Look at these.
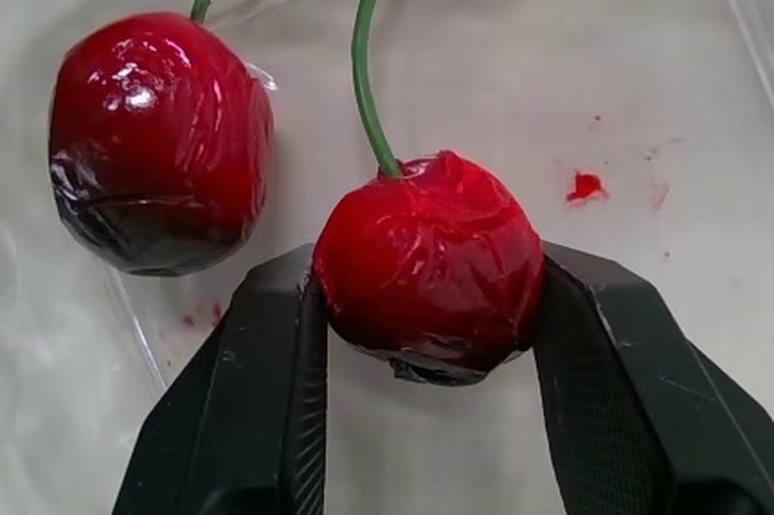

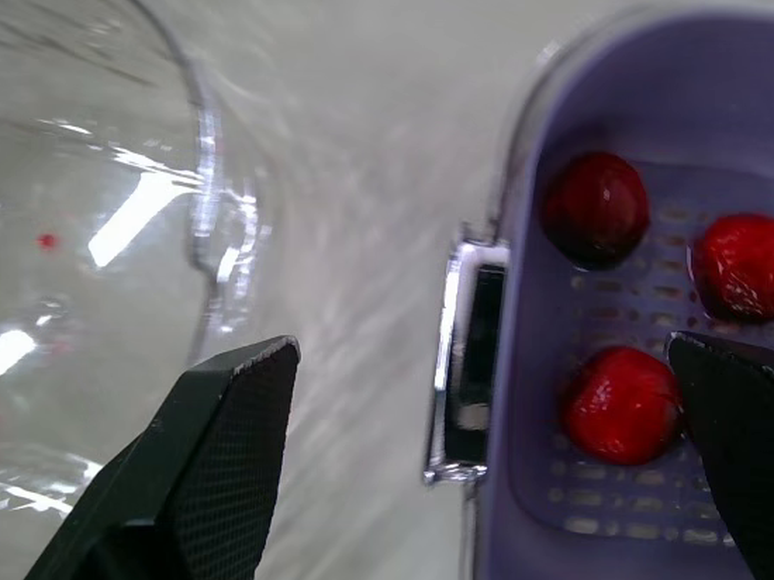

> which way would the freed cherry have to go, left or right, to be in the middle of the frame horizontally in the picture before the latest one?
right
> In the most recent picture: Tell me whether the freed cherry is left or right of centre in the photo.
right
